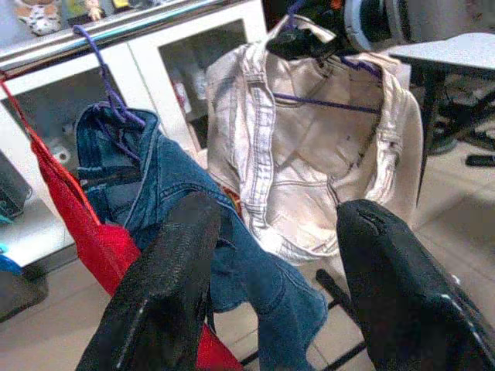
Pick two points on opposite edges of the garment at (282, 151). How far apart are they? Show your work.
Actual span ≈ 32.4 cm
Endpoints: (208, 153), (421, 150)
Apparent span = sqrt((421 - 208)^2 + (153 - 150)^2) = 213 px
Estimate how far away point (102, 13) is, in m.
0.860
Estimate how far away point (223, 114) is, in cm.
48.6
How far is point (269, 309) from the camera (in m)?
0.362
